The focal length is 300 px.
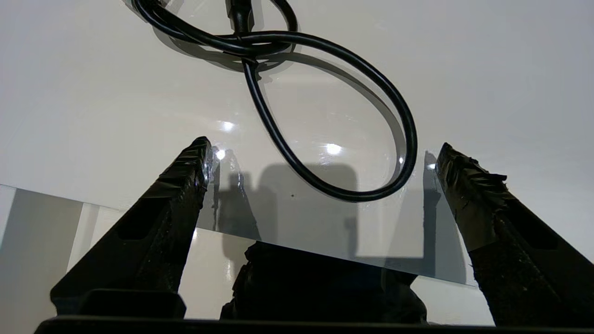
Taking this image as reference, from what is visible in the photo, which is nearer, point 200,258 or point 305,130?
point 305,130

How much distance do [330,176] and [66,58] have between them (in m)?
0.135

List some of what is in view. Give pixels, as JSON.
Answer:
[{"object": "looped black cable", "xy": [325, 111]}]

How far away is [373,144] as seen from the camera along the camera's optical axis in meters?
0.132

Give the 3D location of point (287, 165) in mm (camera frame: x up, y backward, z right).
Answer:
(1, -132, -5)

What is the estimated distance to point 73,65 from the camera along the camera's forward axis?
0.137m

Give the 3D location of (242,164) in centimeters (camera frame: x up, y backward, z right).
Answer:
(0.2, -13.2, -2.5)

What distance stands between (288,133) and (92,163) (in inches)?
3.50

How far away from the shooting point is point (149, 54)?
0.138m

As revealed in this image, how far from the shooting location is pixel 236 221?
13.0 cm

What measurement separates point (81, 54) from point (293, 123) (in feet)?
0.346

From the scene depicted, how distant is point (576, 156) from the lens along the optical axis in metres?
0.133

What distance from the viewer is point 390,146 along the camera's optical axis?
13.2 cm

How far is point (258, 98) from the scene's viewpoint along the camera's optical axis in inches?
5.11

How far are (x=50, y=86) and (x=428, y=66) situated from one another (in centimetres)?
17.5

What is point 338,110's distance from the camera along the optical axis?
13.4 cm

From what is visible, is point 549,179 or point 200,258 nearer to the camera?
point 549,179
